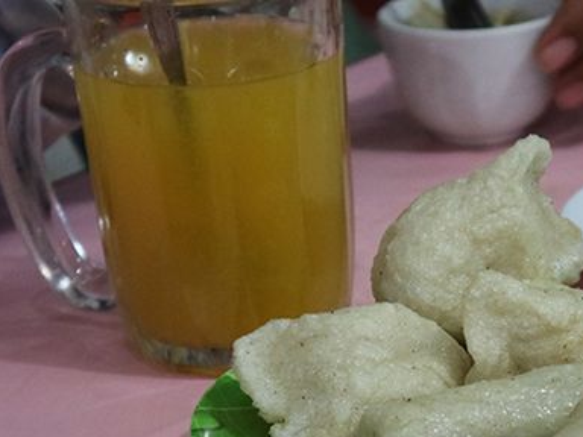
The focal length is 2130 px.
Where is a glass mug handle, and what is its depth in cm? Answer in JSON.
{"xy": [31, 170], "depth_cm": 66.2}
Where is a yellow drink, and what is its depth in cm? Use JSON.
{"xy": [217, 182], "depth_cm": 60.3}
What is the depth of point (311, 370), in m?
0.55
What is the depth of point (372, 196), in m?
0.78
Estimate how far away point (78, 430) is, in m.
0.60
